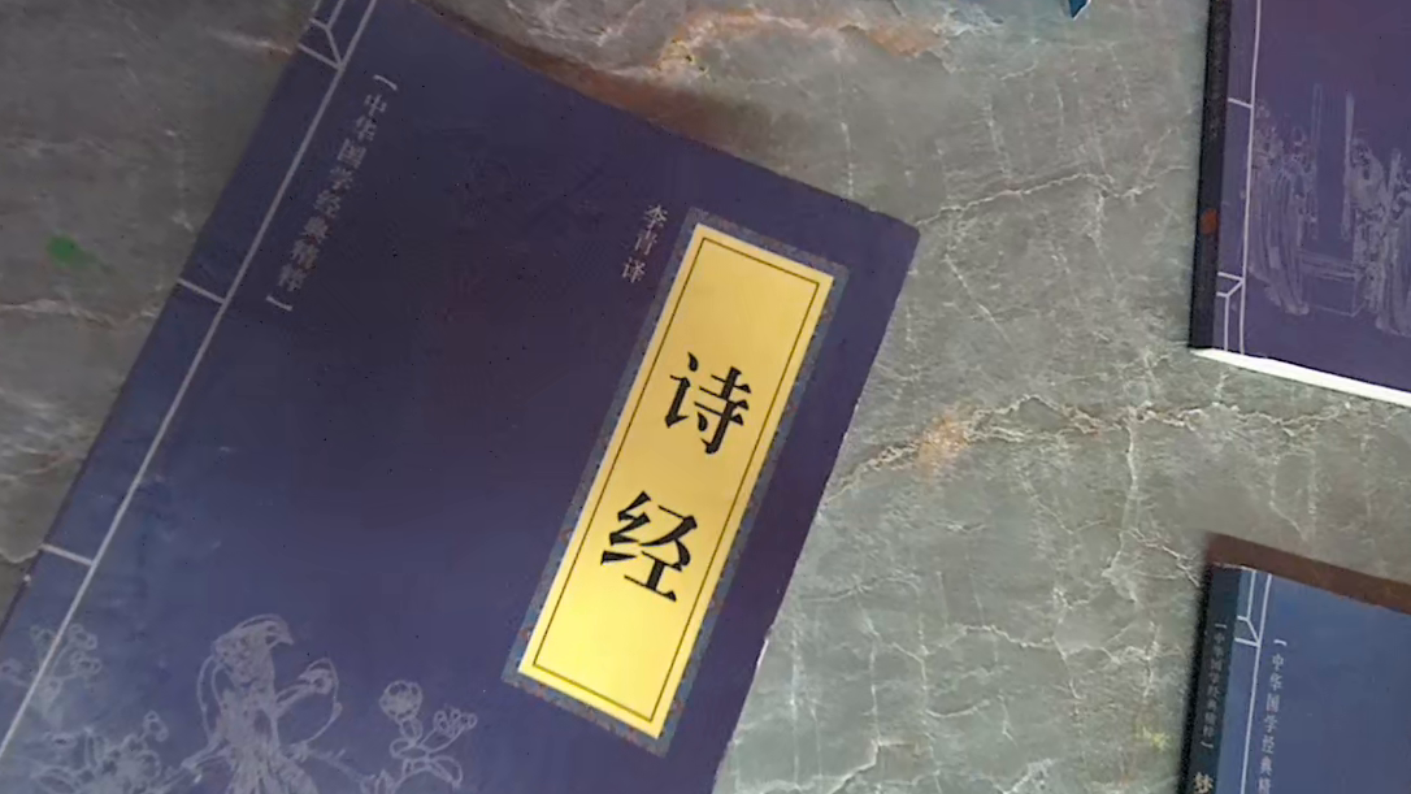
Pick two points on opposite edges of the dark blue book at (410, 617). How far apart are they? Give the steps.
True size ~ 12.6 cm
Edge pixels: (84, 467), (720, 761)
Size in pixels = sqrt((720 - 84)**2 + (761 - 467)**2) = 701 px
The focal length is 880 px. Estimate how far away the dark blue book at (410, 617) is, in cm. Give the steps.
Distance = focal length * true size / size in pixels = 880 * 12.6 / 701 = 15.8 cm
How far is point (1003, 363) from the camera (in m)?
0.235
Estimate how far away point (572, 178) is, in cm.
17.9
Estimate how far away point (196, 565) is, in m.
0.160
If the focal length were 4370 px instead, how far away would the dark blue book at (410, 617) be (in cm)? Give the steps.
Distance = focal length * true size / size in pixels = 4370 * 12.6 / 701 = 78.5 cm
